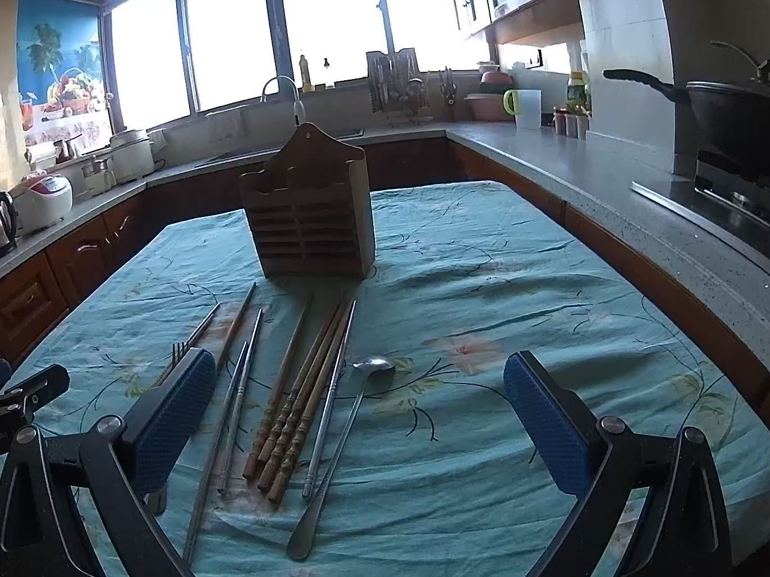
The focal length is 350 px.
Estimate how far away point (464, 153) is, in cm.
109.7
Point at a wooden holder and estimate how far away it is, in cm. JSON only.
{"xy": [311, 215], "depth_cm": 39.3}
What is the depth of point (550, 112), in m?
1.32
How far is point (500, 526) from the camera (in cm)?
12.9
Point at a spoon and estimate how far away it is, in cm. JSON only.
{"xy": [344, 433], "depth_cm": 21.1}
